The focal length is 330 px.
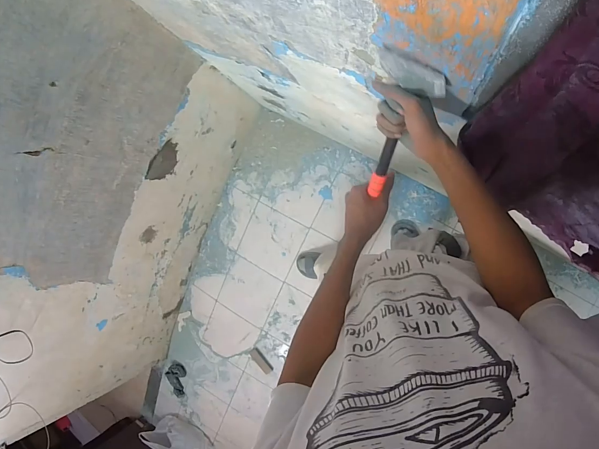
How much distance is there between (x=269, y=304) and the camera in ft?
5.489

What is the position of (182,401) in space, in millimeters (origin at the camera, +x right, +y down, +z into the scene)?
(-791, 1105, 1808)

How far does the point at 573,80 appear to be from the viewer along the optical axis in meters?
0.155

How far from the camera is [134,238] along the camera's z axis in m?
1.218

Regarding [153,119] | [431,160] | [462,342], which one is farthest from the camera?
[153,119]

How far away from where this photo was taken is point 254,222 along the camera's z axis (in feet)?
5.549

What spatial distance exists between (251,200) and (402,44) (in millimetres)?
1390

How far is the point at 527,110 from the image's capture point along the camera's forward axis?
246 mm

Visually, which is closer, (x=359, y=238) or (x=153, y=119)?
(x=359, y=238)

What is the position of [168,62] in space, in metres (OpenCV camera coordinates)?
(-0.455, -0.517, 0.946)

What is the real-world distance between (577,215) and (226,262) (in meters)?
1.581

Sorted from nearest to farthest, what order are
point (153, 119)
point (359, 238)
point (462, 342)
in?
point (462, 342)
point (359, 238)
point (153, 119)

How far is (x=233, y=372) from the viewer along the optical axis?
1.741m

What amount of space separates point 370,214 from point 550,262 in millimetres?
1347

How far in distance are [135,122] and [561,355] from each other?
3.855 ft

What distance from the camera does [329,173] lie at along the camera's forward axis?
1582 mm

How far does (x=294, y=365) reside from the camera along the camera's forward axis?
43.5cm

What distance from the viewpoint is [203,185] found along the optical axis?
1520 millimetres

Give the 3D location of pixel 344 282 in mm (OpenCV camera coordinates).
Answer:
(70, 92, 523)

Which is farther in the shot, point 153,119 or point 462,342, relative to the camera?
point 153,119

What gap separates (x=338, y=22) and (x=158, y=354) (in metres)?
1.942

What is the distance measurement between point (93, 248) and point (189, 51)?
0.744 metres
